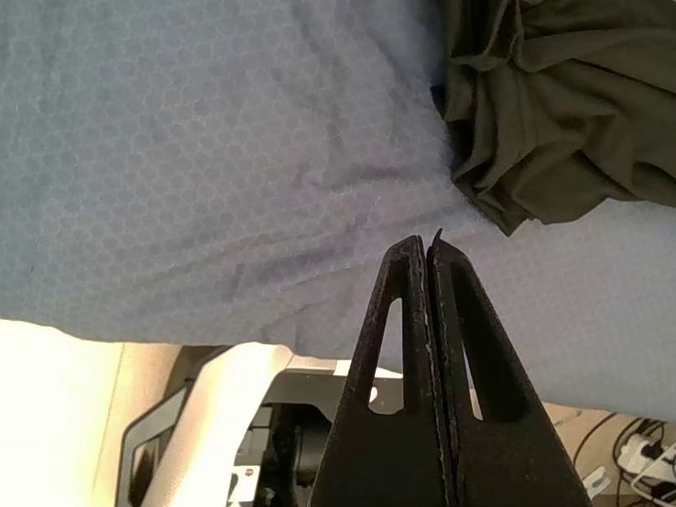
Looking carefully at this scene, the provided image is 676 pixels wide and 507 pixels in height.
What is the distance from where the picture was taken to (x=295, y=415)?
2.490 feet

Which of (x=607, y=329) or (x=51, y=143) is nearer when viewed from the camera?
(x=51, y=143)

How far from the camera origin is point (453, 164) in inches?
10.60

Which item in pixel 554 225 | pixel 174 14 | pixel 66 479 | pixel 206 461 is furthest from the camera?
pixel 66 479

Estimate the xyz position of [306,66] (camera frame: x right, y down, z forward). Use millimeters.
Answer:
(-14, -85, 245)

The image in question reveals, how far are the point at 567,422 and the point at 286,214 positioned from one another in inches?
48.57

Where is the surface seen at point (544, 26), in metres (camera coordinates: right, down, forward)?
(0.097, -0.107, 0.243)

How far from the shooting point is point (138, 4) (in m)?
0.223

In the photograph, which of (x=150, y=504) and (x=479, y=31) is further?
(x=150, y=504)

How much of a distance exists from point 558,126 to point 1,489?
101.6cm

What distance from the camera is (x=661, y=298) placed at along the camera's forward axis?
35.0cm

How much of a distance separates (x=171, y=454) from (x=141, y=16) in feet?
2.019

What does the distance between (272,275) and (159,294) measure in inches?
2.36

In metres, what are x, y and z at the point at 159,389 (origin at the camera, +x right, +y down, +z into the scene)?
(-0.295, 0.226, 0.891)

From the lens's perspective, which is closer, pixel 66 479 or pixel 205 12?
pixel 205 12

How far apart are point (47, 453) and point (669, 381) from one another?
910 mm

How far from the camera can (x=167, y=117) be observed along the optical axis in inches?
9.47

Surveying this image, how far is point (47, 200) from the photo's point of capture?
0.250m

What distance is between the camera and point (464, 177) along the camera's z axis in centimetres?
26.2

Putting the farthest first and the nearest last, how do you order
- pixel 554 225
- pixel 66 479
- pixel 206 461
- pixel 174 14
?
1. pixel 66 479
2. pixel 206 461
3. pixel 554 225
4. pixel 174 14

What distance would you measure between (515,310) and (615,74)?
0.147 metres

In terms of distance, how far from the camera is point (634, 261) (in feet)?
1.078

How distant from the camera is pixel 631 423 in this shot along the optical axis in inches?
49.93
